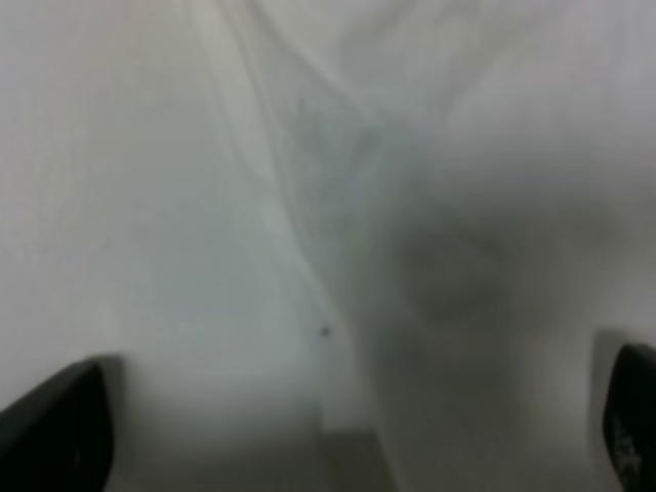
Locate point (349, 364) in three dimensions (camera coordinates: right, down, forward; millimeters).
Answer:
(4, 24, 123)

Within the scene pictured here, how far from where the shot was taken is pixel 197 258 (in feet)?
0.390

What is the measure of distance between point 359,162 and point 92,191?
49 mm

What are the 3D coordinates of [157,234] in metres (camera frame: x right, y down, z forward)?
(-0.032, -0.002, 0.116)

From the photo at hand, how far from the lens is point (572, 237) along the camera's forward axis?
128mm

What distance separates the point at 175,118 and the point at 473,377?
7.7 cm

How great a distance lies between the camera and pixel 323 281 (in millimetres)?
120

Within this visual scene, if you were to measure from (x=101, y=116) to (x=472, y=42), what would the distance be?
2.76 inches

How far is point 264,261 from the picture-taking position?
0.121 meters

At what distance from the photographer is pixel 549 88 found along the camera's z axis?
125 millimetres

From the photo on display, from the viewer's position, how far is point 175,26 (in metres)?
0.114

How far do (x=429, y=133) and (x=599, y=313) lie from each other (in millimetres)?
52

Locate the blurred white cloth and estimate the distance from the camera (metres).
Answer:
(309, 206), 0.118 metres

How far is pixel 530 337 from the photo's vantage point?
128 millimetres

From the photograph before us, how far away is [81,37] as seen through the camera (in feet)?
0.360
